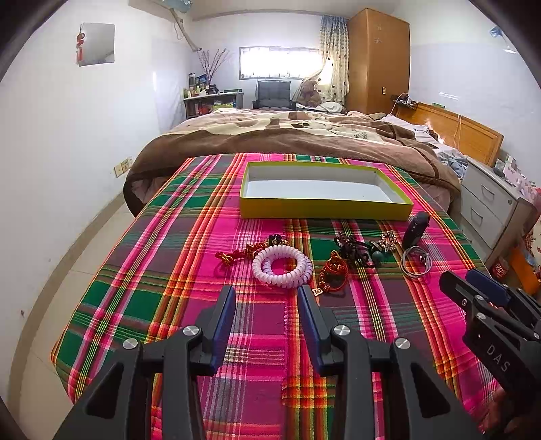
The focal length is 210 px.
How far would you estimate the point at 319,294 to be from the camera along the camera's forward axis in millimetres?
197

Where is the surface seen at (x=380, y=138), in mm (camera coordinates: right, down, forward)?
(710, -624, 1070)

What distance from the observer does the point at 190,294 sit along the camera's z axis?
0.20 meters

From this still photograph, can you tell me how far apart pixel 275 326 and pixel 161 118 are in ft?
7.88

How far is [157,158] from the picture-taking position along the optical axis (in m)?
0.76

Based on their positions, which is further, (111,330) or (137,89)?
(137,89)

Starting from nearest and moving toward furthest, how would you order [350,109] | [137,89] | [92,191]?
1. [92,191]
2. [137,89]
3. [350,109]

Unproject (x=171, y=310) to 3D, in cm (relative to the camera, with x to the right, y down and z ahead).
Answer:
(-9.4, 7.2, 17.8)

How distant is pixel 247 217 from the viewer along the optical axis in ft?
0.96

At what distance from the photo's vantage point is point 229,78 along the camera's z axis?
229.7 cm

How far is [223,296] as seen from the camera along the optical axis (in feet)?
0.34

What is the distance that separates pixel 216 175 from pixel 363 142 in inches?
33.79

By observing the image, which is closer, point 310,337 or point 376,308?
point 310,337

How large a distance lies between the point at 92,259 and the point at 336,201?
1354mm

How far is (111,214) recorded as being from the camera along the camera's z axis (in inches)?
50.12

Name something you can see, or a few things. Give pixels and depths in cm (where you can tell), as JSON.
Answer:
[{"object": "red-gold charm", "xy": [333, 273], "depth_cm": 21.7}, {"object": "brown blanket", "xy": [287, 135], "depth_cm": 87.9}, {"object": "plaid cloth", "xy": [189, 271], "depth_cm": 21.9}, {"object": "red knotted cord", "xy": [243, 253]}, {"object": "shallow yellow box", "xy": [325, 207], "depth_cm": 28.0}, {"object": "lilac coil bracelet", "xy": [281, 266]}]

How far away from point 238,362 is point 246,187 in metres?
0.27

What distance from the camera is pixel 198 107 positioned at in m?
2.29
